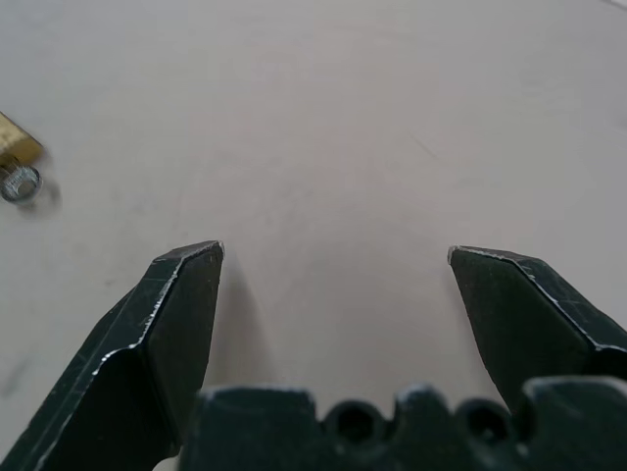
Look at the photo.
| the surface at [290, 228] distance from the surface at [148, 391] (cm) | 7 |
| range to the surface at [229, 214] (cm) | 13 |
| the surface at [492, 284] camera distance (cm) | 8 |
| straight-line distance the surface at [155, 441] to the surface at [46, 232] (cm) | 9 |
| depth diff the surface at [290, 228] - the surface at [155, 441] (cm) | 6 |
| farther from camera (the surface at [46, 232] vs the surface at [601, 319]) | surface at [46, 232] |
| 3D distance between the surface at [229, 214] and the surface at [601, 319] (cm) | 10 |
